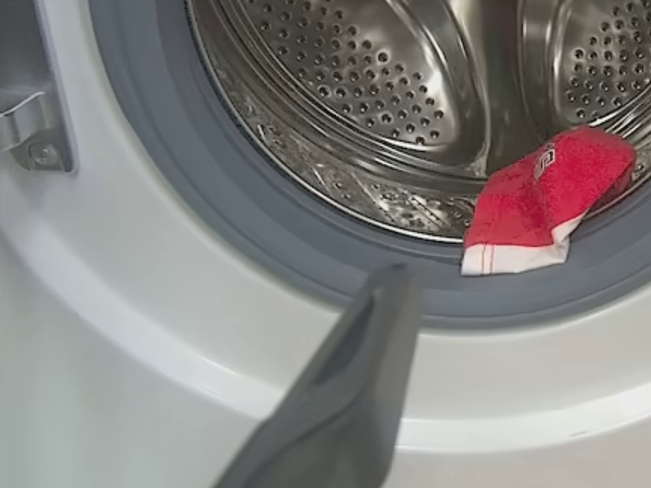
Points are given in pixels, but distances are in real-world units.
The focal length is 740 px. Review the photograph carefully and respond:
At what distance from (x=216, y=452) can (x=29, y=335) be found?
11.6 cm

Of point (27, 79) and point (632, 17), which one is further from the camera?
point (632, 17)

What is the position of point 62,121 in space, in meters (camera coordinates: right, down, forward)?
(-0.115, -0.057, 0.378)

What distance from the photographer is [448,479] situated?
0.45m

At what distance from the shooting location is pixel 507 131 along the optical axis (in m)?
0.68

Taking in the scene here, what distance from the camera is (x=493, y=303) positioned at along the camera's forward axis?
0.41 meters

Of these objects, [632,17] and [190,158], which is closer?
[190,158]

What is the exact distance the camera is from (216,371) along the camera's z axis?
450 millimetres

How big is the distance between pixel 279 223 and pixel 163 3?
11.9cm

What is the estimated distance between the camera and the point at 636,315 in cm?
39.4

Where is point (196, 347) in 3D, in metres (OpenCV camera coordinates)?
(-0.065, 0.055, 0.447)

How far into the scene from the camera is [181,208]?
1.313 feet

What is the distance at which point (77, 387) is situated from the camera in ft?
1.48

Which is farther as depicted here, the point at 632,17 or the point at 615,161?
the point at 632,17

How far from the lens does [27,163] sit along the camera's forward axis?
39.4cm

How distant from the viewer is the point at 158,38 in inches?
13.84

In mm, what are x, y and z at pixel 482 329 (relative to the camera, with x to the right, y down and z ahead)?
(86, 49, 417)

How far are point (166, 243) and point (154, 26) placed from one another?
0.11 m

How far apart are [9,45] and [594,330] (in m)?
0.31

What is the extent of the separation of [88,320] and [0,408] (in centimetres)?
8.6

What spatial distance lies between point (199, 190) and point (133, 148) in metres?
0.04
